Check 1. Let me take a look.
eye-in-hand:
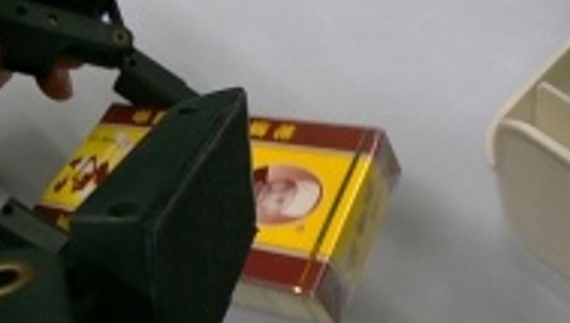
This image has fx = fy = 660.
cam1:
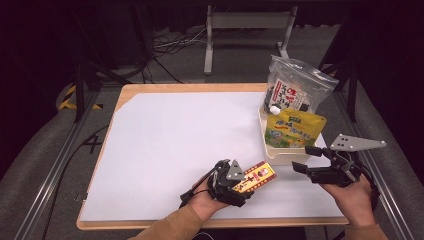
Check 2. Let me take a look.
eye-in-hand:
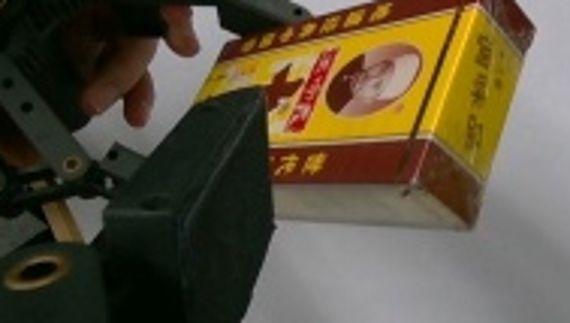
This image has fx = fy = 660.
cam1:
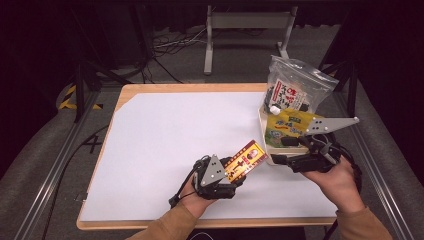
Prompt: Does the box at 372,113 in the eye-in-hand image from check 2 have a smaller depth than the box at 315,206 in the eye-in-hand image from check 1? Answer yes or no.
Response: Yes

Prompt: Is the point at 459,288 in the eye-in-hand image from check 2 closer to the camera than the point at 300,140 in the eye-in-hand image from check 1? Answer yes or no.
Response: No

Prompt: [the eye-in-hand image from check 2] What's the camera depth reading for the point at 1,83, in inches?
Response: 8.4

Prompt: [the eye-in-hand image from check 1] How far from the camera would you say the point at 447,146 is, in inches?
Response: 11.3

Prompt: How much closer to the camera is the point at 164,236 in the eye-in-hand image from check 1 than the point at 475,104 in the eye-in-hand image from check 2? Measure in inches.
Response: 3.0

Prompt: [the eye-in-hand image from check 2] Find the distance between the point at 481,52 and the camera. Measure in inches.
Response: 5.9

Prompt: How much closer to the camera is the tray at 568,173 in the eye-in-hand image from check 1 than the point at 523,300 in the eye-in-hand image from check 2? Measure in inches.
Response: 4.0

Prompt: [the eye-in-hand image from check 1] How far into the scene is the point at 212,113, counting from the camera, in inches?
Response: 3.6

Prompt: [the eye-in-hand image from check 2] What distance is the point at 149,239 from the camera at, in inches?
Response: 2.8

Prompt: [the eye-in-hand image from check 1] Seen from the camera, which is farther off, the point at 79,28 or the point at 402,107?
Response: point at 402,107

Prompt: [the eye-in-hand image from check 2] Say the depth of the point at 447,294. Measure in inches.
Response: 11.2

